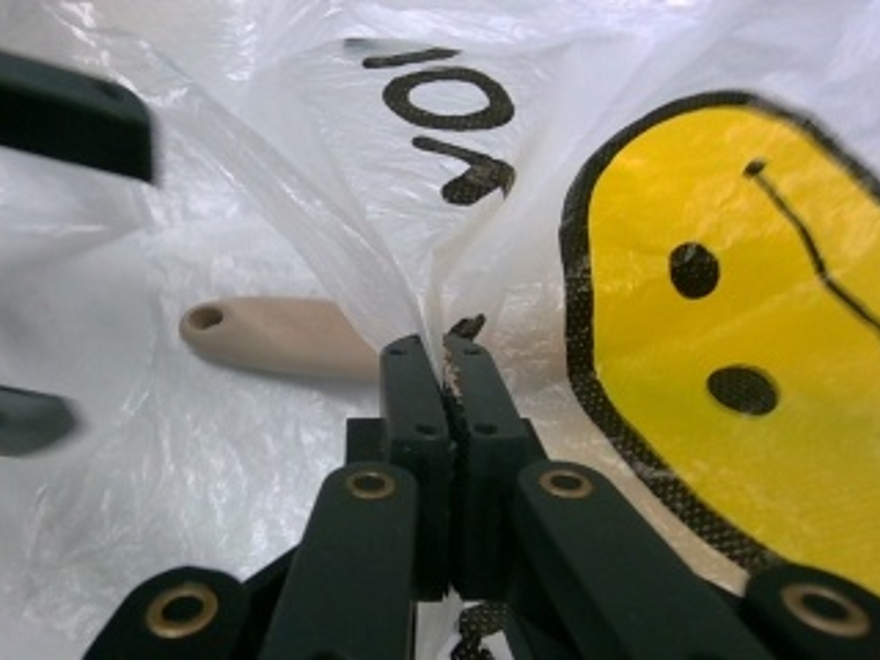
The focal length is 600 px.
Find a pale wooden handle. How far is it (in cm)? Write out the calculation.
Location: (281, 336)
Endpoints: (277, 373), (282, 297)
Size in pixels = √((282 − 277)² + (373 − 297)²) = 76 px
Actual size ≈ 2.4 cm
Depth = focal length × actual size / size in pixels = 600 × 2.4 / 76 = 18.9 cm
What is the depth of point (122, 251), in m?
0.228
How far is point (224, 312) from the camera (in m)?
0.185
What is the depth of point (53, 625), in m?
0.163
